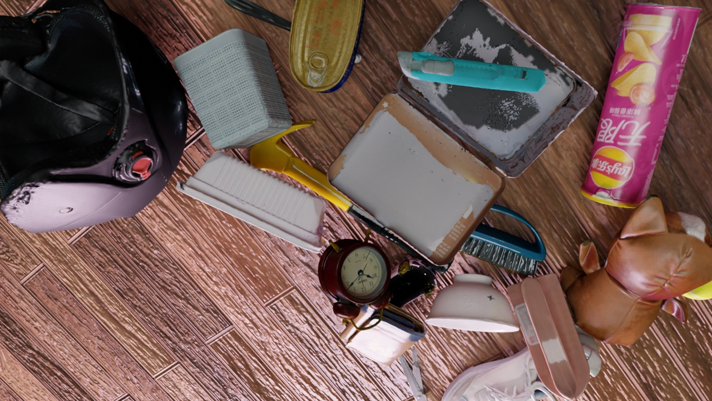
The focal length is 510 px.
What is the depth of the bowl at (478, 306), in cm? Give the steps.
Edge pixels: (425, 320), (518, 325)
Real size across the view ≈ 12.1 cm
Size in pixels = sqrt((518 - 425)^2 + (325 - 320)^2) = 93 px
Depth = focal length * real size / size in pixels = 510 * 12.1 / 93 = 66.4 cm
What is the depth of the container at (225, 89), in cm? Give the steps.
Edge pixels: (211, 38), (260, 141)
Real size across the view ≈ 13.3 cm
Size in pixels = sqrt((260 - 211)^2 + (141 - 38)^2) = 114 px
Depth = focal length * real size / size in pixels = 510 * 13.3 / 114 = 59.5 cm
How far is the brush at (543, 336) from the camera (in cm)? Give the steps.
Edge pixels: (529, 277), (573, 398)
Real size across the view ≈ 15.5 cm
Size in pixels = sqrt((573 - 529)^2 + (398 - 277)^2) = 129 px
Depth = focal length * real size / size in pixels = 510 * 15.5 / 129 = 61.3 cm
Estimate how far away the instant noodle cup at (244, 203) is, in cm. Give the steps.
Edge pixels: (178, 181), (322, 247)
Real size across the view ≈ 18.6 cm
Size in pixels = sqrt((322 - 178)^2 + (247 - 181)^2) = 158 px
Depth = focal length * real size / size in pixels = 510 * 18.6 / 158 = 60.0 cm
